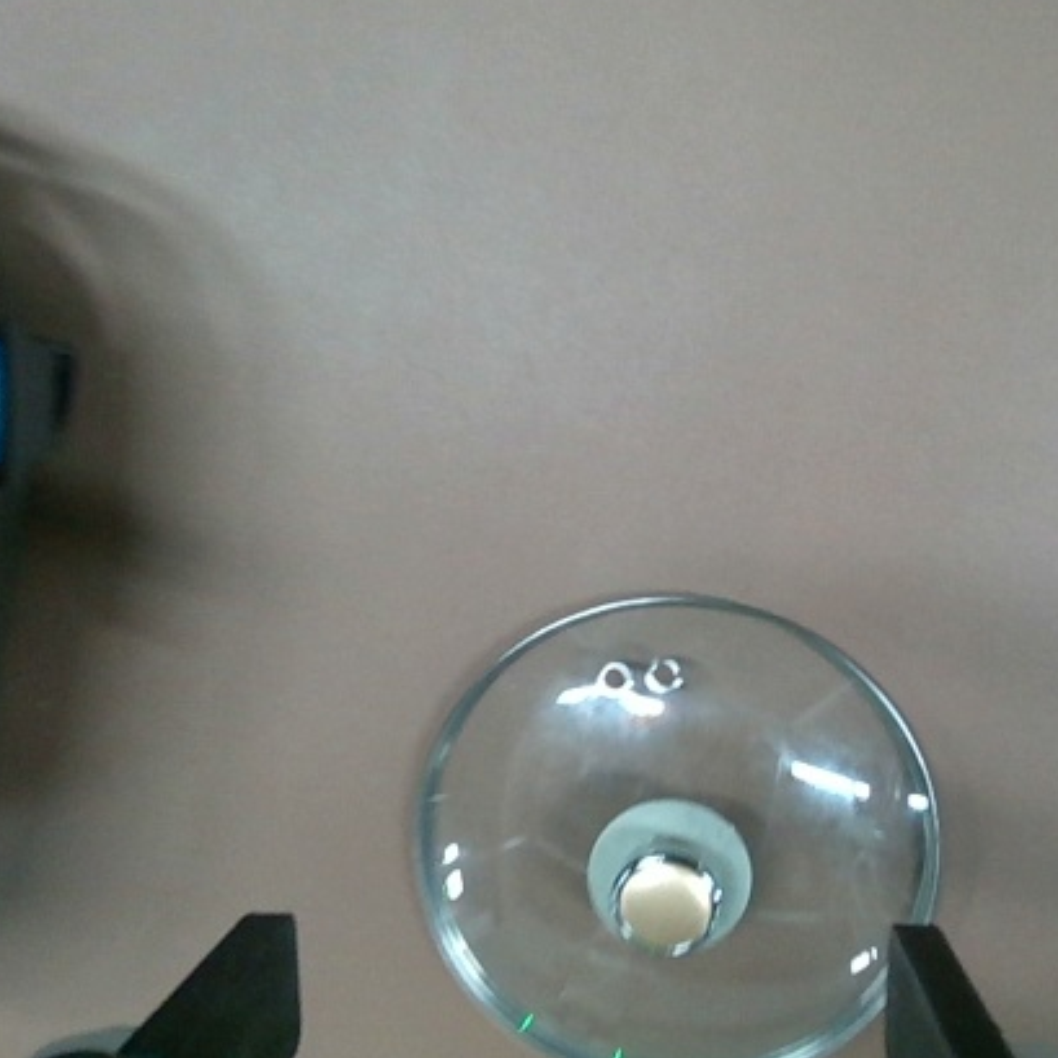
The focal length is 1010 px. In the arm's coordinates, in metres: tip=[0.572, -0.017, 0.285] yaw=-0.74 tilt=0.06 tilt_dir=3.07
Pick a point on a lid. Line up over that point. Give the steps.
Lid: pixel (676, 834)
Spot straight below the gripper: (666, 657)
Error right in the picture ~ 0.005 m
Error up in the picture ~ -0.070 m
Picture right, in the arm's axes = (cos(yaw), sin(yaw)) = (cos(-0.74), sin(-0.74)) = (0.738, -0.674)
Picture up, in the arm's axes = (-sin(yaw), cos(yaw)) = (0.674, 0.738)
Move = error right * picture right + error up * picture up = 0.005 * (0.738, -0.674) + (-0.070) * (0.674, 0.738) = (-0.043, -0.055) m
Target = tip + move = (0.572, -0.017) + (-0.043, -0.055) = (0.529, -0.072) m
Length of the move = sqrt((-0.043)**2 + (-0.055)**2) = 0.070 m
Already lined up (within 0.02 m)? 0.070 >= 0.02, so no
